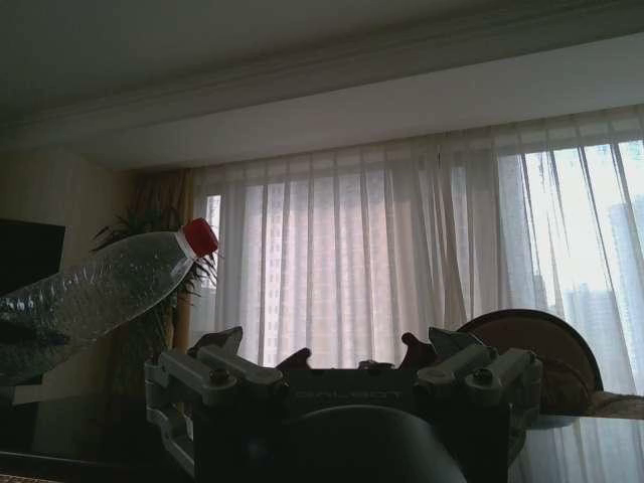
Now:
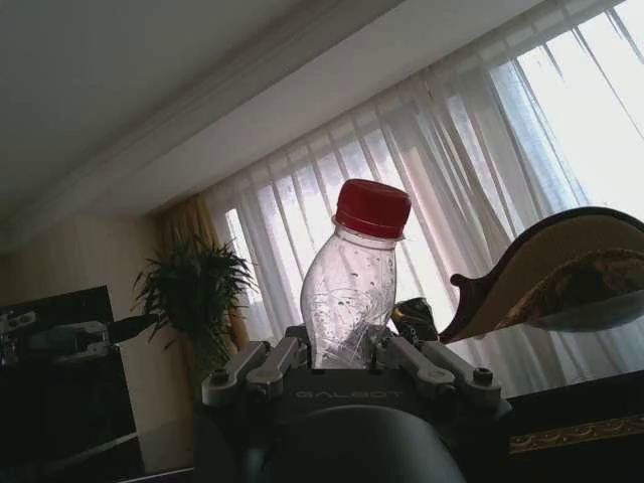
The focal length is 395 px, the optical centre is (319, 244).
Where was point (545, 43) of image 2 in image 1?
[553, 152]
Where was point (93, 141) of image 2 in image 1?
[105, 82]
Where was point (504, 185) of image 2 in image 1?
[477, 264]
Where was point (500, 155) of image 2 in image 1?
[482, 236]
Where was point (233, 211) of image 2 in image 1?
[218, 198]
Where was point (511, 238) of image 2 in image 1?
[467, 315]
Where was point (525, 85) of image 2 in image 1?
[524, 182]
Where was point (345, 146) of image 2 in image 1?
[346, 176]
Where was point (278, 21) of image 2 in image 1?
[326, 41]
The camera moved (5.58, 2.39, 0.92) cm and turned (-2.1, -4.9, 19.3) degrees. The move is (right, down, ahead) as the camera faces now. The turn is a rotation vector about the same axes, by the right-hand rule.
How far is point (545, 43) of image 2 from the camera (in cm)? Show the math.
Same point in image 1: (553, 152)
Lens distortion: small
Without the rotation = (553, 152) rotated by (2.1, 4.9, -19.3) degrees = (554, 48)
Shift in x = 554 - 545 = 9 px, too small to triangulate
Depth ≈ 238.5 cm
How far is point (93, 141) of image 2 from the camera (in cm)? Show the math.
Same point in image 1: (105, 82)
Lens distortion: small
Without the rotation = (105, 82) rotated by (2.1, 4.9, -19.3) degrees = (102, 145)
Shift in x = 102 - 93 = 9 px, too small to triangulate
Depth ≈ 247.4 cm
